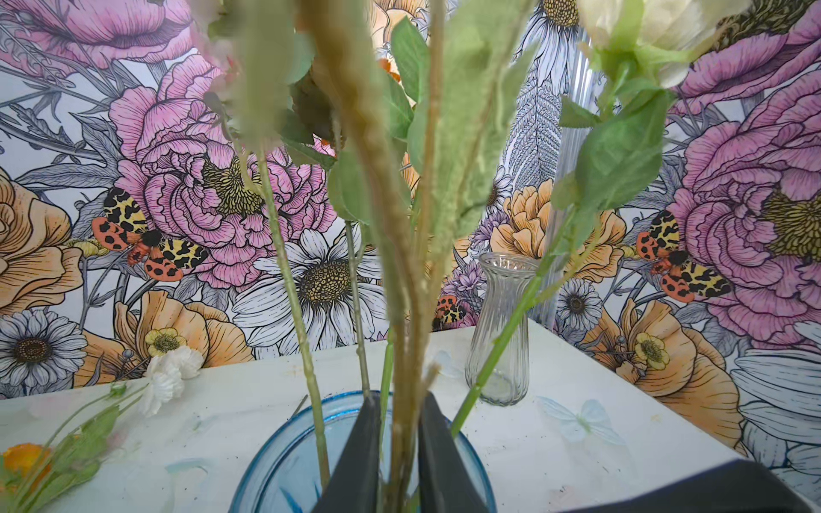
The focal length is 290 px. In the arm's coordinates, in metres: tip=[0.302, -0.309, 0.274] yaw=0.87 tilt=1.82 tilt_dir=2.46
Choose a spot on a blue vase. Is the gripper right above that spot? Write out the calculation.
Blue vase: pixel (280, 487)
Spot straight below the gripper: (397, 413)
Offset right in the image ≈ -0.048 m
Offset up in the image ≈ 0.024 m (measured in the arm's xy plane; from this camera angle, the point appears below the landing spot)
Image right, in the arm's axes = (cos(yaw), sin(yaw)) = (cos(0.87), sin(0.87)) = (0.645, 0.764)
Image up, in the arm's axes = (-sin(yaw), cos(yaw)) = (-0.764, 0.645)
Move = offset right * image right + offset up * image up = -0.048 * (0.645, 0.764) + 0.024 * (-0.764, 0.645) = (-0.049, -0.021) m
Target = tip + move = (0.302, -0.309) + (-0.049, -0.021) = (0.253, -0.330) m
Distance to move = sqrt((-0.049)^2 + (-0.021)^2) = 0.053 m
Lined up (within 0.02 m)? 0.053 >= 0.02, so no
